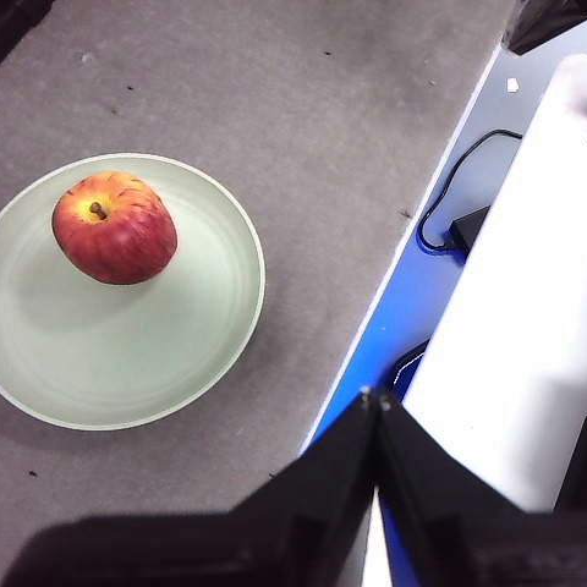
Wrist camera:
Query: Would tapping the apple from the left move it closer to the middle of the image?
Result: yes
Query: Which half of the photo should I crop off to keep the apple, left or right?
Result: right
